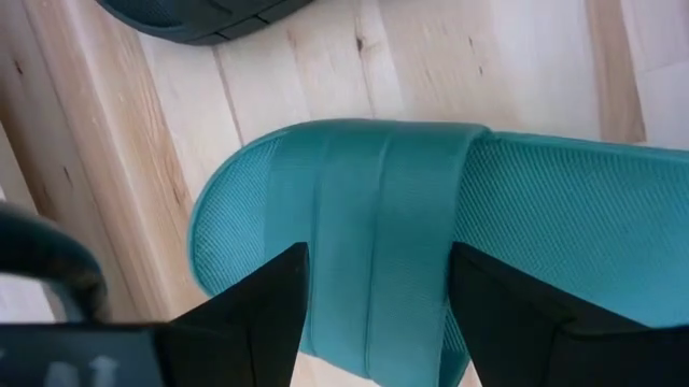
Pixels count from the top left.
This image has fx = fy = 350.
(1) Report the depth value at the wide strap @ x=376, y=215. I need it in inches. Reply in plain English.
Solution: Roughly 4.4 inches from the viewpoint.
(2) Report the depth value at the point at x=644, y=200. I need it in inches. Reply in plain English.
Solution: Roughly 4.5 inches from the viewpoint.
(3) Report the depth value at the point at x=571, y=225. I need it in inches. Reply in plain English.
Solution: Roughly 4.8 inches from the viewpoint.
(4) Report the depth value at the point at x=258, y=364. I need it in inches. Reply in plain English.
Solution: Roughly 2.4 inches from the viewpoint.
